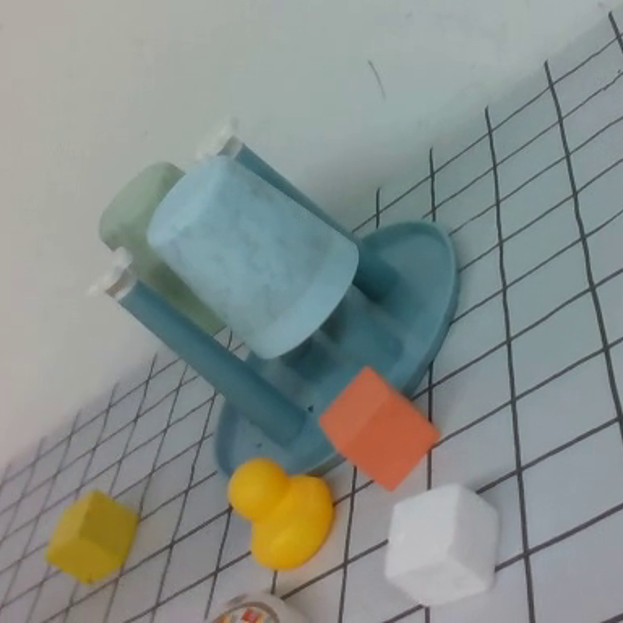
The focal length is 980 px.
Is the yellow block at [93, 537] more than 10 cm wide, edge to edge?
No

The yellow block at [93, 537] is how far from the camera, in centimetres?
55.0

